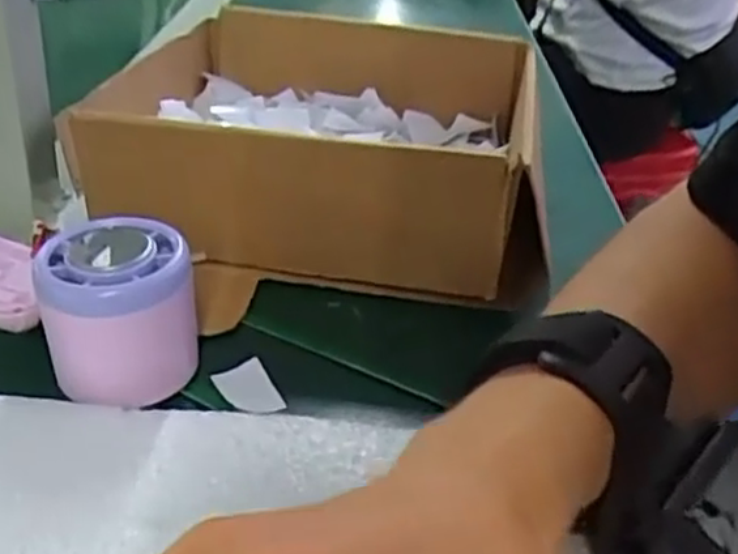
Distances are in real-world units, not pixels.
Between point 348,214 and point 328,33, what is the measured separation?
208mm

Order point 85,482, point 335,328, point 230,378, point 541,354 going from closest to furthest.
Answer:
point 541,354 < point 85,482 < point 230,378 < point 335,328

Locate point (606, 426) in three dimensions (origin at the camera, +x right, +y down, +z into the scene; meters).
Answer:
(0.065, 0.041, 0.245)

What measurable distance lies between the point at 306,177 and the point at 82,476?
16.3 centimetres

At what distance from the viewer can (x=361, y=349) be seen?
0.375 m

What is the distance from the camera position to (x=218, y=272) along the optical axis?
1.378 ft

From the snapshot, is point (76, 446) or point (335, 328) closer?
point (76, 446)

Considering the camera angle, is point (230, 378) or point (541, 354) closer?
point (541, 354)

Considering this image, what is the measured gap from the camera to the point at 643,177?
1408 mm

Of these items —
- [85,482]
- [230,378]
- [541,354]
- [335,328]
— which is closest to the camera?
[541,354]

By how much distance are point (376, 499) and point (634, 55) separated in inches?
45.98

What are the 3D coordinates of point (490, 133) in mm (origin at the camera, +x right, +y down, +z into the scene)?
(74, -87, 546)

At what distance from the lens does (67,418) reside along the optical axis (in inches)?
12.22

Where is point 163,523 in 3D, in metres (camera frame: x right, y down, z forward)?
(-0.064, 0.077, 0.274)

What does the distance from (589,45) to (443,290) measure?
3.178ft

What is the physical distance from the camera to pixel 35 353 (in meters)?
0.335

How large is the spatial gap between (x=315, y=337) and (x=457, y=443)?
169mm

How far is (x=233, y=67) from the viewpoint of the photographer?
1.877 feet

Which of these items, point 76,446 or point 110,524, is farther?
point 76,446

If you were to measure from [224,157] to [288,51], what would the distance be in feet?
0.699

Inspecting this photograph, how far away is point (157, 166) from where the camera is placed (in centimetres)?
38.9

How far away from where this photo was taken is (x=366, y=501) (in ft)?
0.620

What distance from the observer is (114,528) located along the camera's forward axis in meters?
0.271
